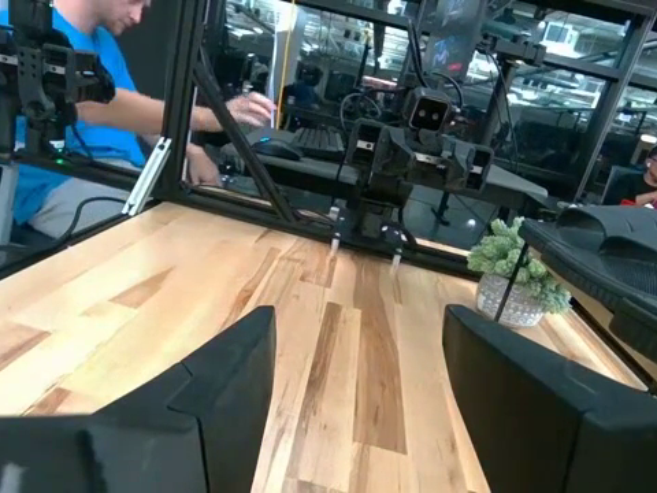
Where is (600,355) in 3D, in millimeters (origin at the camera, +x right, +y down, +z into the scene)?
(367, 147, 602)

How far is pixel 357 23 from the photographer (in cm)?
319.6

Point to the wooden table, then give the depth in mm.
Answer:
(84,329), 389 mm

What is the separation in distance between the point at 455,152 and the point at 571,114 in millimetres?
3409

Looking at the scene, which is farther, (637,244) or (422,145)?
(422,145)

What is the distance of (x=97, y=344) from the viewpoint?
0.374 metres

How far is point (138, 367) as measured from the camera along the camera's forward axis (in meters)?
0.359

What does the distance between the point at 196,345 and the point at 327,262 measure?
1.018 ft

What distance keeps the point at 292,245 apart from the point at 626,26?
366.5 cm

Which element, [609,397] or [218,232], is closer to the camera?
[609,397]

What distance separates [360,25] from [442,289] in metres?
2.997

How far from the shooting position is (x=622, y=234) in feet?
1.158

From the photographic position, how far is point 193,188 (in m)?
0.808

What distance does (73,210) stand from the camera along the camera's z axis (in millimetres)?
654

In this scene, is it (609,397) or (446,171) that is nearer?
(609,397)

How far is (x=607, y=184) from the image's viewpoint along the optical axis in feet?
10.852

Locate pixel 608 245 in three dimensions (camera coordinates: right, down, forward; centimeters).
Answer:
(22.6, -0.1, 36.2)

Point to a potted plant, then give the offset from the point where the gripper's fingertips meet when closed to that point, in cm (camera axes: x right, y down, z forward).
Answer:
[530,273], offset (24.3, 1.5, 45.0)

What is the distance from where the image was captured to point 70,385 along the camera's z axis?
32.3 centimetres
